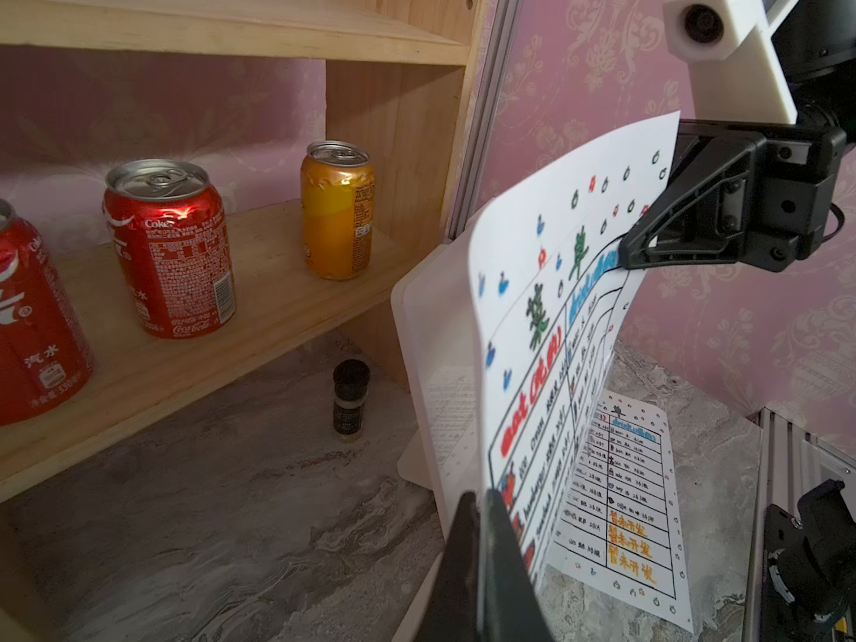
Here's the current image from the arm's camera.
1. Is the small black-lidded jar farther from the camera than the red cola can seen at (x=165, y=214), or is it the other way around? Answer in a sentence.
The more distant is the small black-lidded jar.
2. The orange can seen at (x=336, y=168) less wide than 110 mm?
Yes.
